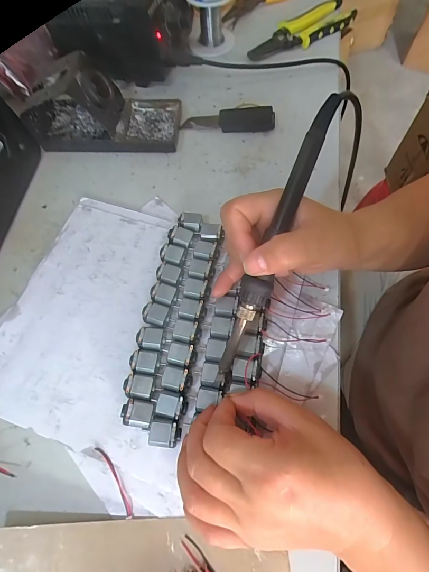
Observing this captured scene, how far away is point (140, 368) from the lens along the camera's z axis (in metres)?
0.26

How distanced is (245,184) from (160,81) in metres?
0.19

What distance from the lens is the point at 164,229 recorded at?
324mm

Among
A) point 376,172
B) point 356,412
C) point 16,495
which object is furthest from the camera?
point 376,172

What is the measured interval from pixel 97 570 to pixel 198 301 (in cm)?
19.8

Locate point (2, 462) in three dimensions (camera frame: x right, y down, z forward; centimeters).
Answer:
(-16.4, 13.7, 25.1)

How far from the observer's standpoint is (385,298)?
40.0 centimetres

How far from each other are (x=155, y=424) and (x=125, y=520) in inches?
2.65

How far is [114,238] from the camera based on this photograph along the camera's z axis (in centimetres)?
32.5

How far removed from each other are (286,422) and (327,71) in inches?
16.61

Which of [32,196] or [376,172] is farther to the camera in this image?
[376,172]

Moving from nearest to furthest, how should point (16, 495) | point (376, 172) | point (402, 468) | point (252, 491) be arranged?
point (252, 491), point (16, 495), point (402, 468), point (376, 172)

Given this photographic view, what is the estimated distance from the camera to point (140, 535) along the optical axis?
8.86 inches

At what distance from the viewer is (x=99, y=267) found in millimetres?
313

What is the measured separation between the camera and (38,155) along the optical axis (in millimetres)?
372

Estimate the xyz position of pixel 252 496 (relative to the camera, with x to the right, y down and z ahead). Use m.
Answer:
(0.020, 0.112, 0.173)

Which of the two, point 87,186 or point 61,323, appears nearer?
point 61,323

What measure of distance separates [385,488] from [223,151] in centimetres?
33.3

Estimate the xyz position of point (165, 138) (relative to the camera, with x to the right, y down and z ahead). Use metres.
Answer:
(-0.056, -0.166, 0.364)

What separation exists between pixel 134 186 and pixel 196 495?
29.5 centimetres

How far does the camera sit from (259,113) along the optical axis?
0.37 m

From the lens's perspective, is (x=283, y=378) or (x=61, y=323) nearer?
(x=283, y=378)

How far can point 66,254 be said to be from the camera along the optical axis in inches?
12.55
